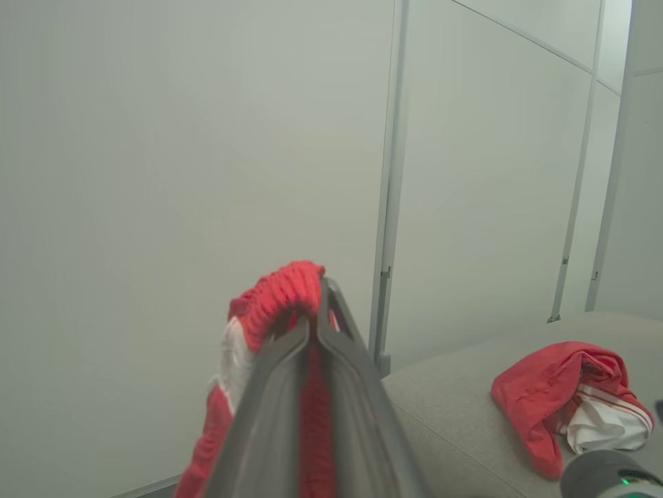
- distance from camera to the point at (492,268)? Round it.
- About 4 ft from the camera.
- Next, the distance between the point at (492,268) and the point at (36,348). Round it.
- Just about 4 ft.
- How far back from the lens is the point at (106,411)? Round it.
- I'd estimate 2 ft.
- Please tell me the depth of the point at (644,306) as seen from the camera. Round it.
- Approximately 4 ft.
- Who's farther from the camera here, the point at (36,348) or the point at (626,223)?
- The point at (626,223) is the more distant one.
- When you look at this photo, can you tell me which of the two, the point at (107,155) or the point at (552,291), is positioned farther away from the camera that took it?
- I think the point at (552,291).
